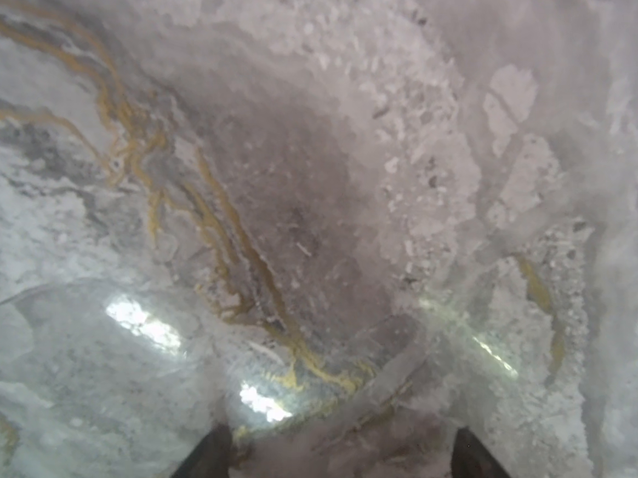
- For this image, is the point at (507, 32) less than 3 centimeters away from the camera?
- no
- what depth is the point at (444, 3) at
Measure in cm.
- It's about 7.2 centimeters away.
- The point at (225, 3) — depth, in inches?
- 2.8 inches, roughly.
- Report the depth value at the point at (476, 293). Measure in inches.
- About 3.5 inches.
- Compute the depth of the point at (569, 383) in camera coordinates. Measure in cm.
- The point at (569, 383) sits about 9.8 centimeters away.
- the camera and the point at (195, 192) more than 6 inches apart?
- no
